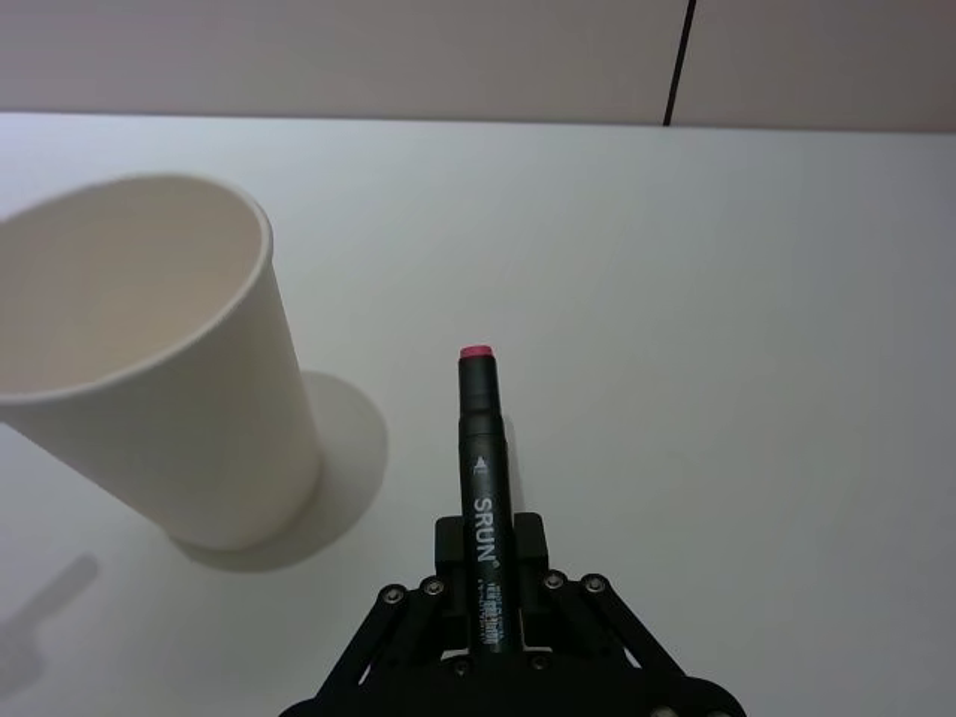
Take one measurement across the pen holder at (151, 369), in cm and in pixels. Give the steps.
Real size: about 12.4 cm
Edge pixels: (104, 183), (183, 539)
Size in the image = sqrt((183 - 104)^2 + (539 - 183)^2) = 365 px
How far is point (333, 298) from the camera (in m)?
0.32
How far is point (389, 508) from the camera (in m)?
0.24
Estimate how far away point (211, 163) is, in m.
0.41
